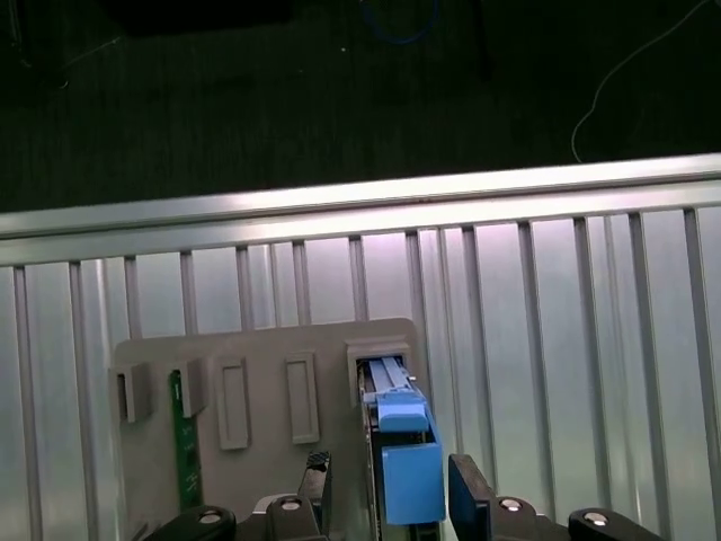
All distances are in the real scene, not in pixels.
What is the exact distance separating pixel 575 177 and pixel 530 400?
15.9 centimetres

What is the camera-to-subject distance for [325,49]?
3.627 ft

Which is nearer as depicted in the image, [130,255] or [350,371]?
[350,371]

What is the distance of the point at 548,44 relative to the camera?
110.8 cm

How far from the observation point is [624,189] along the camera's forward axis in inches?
12.33

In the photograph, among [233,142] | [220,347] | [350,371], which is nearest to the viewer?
[350,371]

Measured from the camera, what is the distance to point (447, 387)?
31.0 centimetres

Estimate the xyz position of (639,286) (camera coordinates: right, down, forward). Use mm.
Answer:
(197, 8, 313)

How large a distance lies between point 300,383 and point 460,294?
125 mm

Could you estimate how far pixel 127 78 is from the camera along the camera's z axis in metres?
1.098

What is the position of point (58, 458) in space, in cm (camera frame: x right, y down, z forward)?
(-21.0, 12.6, 30.5)

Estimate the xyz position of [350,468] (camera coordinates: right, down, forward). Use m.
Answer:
(-0.007, 0.129, 0.299)

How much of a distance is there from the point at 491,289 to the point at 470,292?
0.015 meters

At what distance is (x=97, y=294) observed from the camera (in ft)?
1.010

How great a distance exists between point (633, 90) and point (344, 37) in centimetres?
73.7

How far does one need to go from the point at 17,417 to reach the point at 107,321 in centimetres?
9.1

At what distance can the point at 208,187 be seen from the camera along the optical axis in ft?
3.545

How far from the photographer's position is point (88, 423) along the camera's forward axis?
30.6 centimetres

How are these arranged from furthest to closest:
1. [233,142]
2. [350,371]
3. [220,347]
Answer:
[233,142] → [220,347] → [350,371]

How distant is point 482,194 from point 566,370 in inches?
5.37

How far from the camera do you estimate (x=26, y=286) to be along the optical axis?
1.009 ft

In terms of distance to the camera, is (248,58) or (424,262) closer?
(424,262)

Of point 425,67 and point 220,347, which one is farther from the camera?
point 425,67
